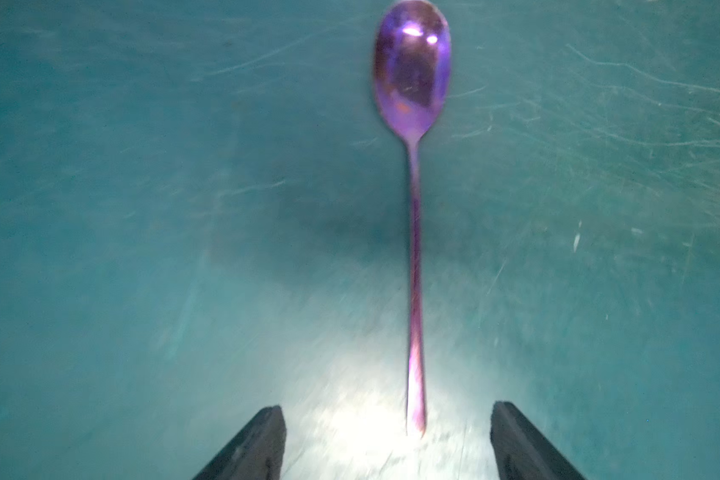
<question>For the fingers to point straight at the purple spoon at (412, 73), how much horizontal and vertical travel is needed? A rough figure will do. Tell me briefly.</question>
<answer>1 centimeter right and 9 centimeters up.</answer>
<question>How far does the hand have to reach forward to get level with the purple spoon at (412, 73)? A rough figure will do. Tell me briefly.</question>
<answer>Around 11 centimeters to go.</answer>
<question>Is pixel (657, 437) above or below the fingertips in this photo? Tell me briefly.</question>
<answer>In the photo, pixel (657, 437) is below the fingertips.</answer>
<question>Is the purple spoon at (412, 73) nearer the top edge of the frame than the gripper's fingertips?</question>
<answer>Yes.</answer>
